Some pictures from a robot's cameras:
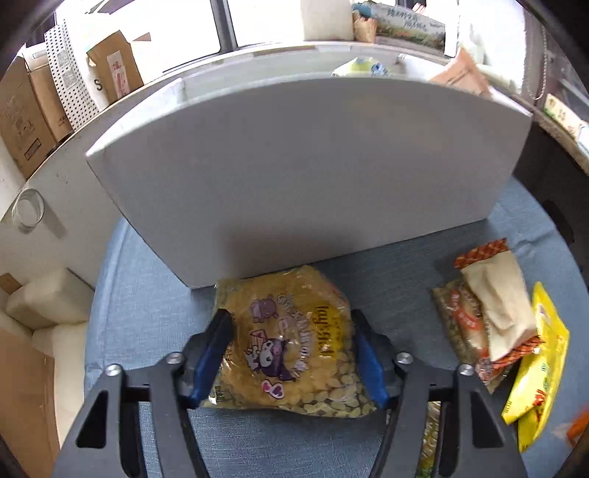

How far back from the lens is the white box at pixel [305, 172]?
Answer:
9.3cm.
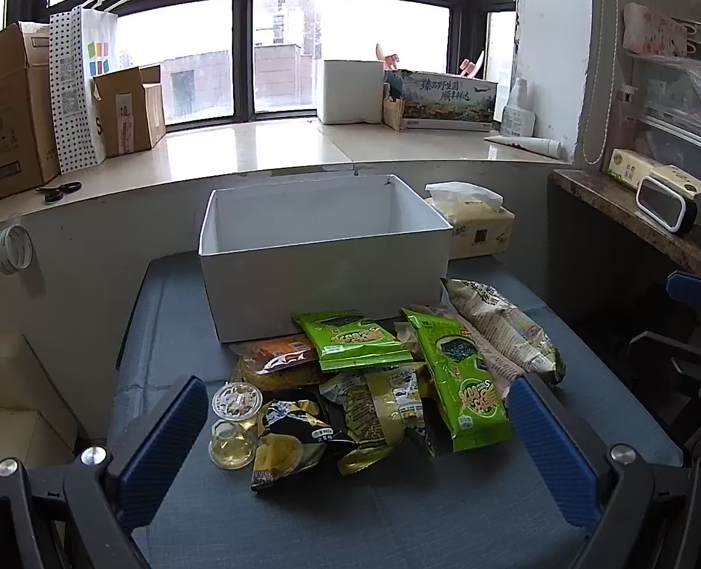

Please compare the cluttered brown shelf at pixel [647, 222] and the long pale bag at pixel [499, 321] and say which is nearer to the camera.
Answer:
The long pale bag.
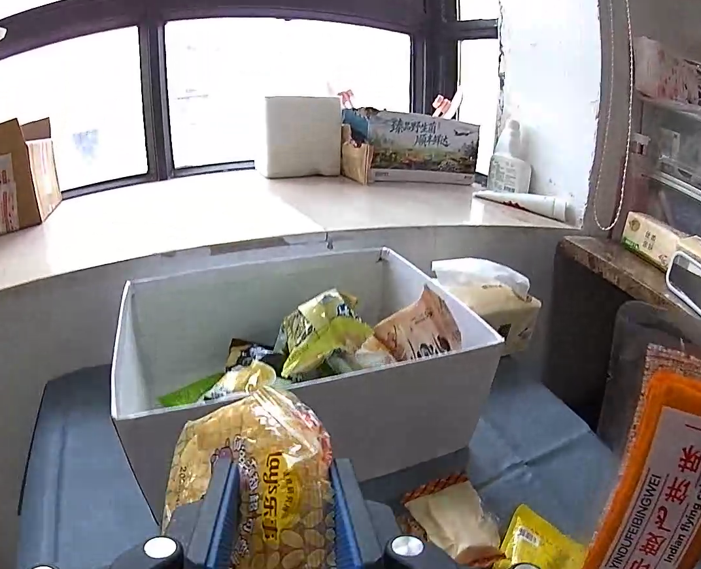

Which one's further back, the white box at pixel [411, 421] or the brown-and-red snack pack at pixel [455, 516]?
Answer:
The white box.
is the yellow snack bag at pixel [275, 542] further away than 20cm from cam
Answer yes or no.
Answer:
No.
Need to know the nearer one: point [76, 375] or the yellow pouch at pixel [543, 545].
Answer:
The yellow pouch at pixel [543, 545].
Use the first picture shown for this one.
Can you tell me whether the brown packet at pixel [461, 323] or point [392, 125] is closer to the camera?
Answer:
Point [392, 125].
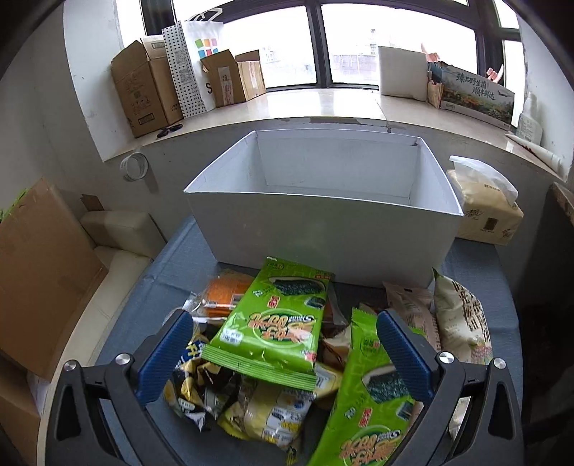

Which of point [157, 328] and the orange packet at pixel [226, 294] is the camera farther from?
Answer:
Point [157, 328].
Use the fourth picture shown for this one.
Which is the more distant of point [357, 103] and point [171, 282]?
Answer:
Point [357, 103].
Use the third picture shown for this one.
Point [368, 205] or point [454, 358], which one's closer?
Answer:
Point [454, 358].
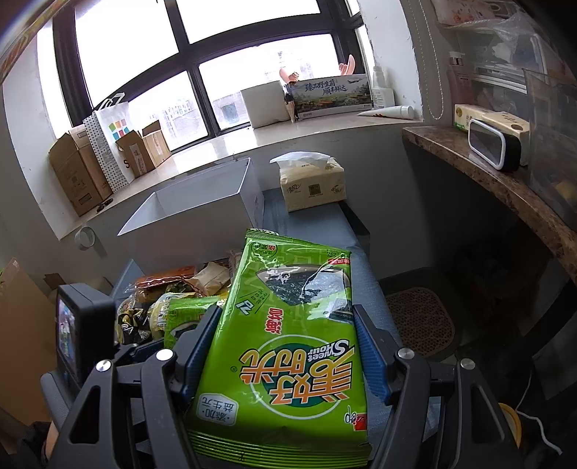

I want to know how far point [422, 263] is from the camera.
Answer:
83.5cm.
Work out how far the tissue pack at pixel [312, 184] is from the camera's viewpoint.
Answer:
45.8cm.
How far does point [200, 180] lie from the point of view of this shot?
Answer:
52.8cm.
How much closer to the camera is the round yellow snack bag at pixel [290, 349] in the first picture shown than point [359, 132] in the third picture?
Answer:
69.1cm.
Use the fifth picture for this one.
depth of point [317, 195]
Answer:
47.3cm.
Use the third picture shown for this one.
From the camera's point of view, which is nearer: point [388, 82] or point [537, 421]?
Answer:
Point [537, 421].
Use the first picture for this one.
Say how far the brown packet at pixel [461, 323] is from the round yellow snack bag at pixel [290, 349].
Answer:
10.3cm.
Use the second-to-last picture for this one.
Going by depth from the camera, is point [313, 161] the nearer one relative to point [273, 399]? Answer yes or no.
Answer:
No.
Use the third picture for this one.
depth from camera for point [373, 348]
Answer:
37.6cm.
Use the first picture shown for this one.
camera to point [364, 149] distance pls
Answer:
8.8cm.
